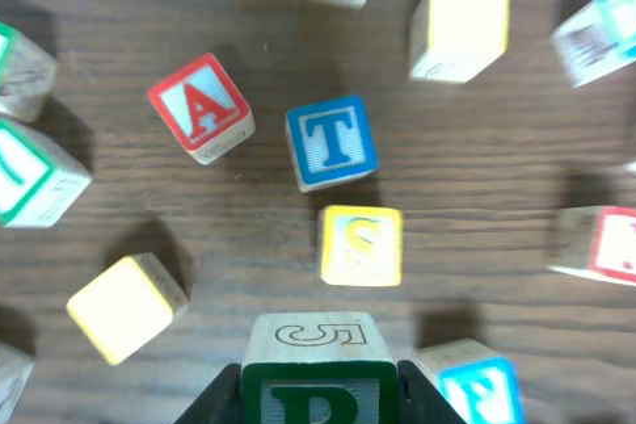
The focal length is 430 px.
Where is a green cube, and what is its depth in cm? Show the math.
Position in the image: (318, 372)
Opposite edges: (241, 392), (396, 392)
Apparent size = 396 - 241 = 155 px
True size ~ 2.9 cm
Distance = focal length * true size / apparent size = 430 * 2.9 / 155 = 8.0 cm
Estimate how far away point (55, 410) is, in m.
0.187
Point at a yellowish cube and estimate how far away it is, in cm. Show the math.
Position in the image: (362, 229)
Opposite edges: (321, 246), (400, 246)
Apparent size = 400 - 321 = 79 px
True size ~ 3.1 cm
Distance = focal length * true size / apparent size = 430 * 3.1 / 79 = 16.9 cm
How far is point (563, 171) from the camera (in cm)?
20.3
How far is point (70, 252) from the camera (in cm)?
18.7
